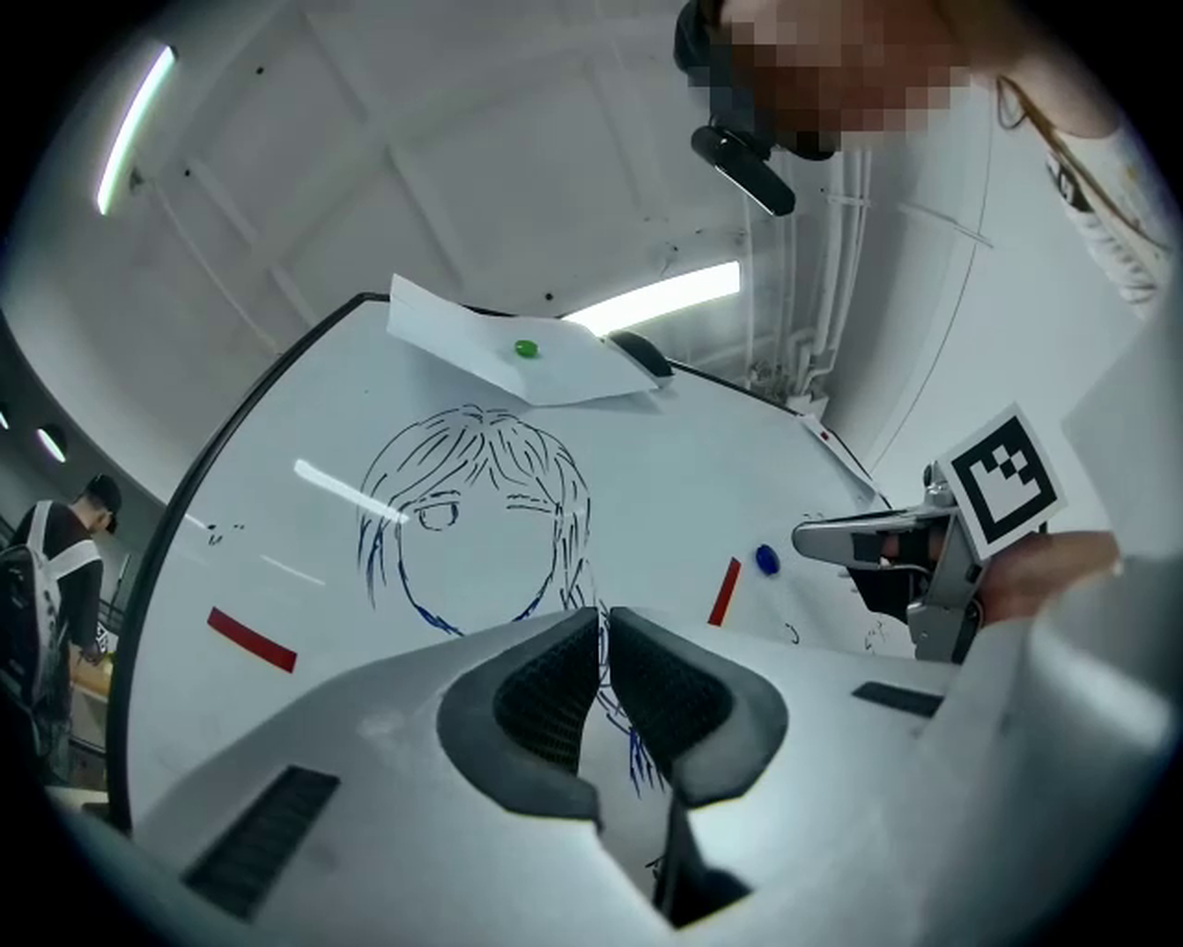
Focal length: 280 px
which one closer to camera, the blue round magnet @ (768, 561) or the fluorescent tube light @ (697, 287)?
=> the blue round magnet
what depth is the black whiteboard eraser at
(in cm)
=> 38.0 centimeters
